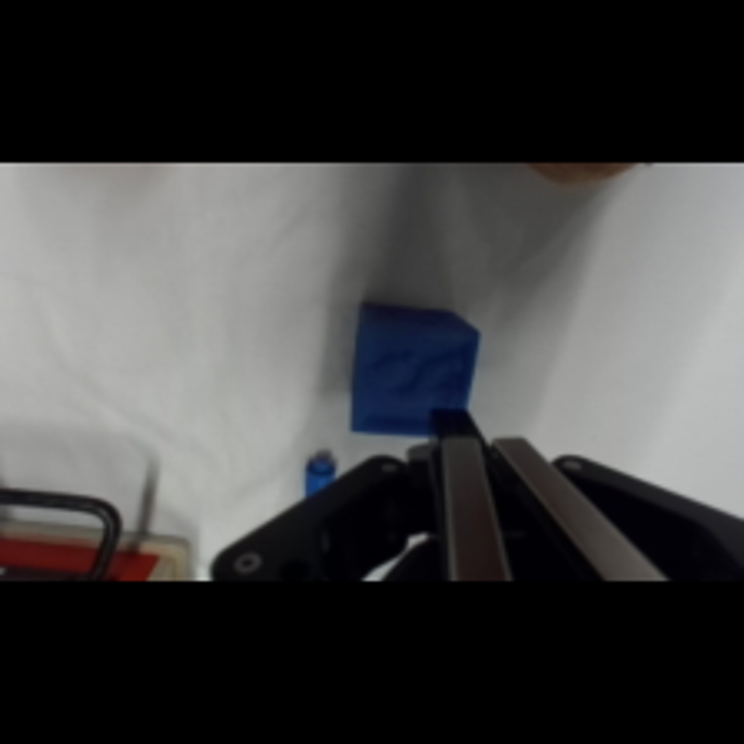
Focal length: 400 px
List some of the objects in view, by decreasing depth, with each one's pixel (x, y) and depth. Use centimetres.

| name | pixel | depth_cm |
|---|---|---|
| small blue bottle | [320, 473] | 23.8 |
| black metal handle | [14, 499] | 19.9 |
| blue cube | [410, 363] | 18.2 |

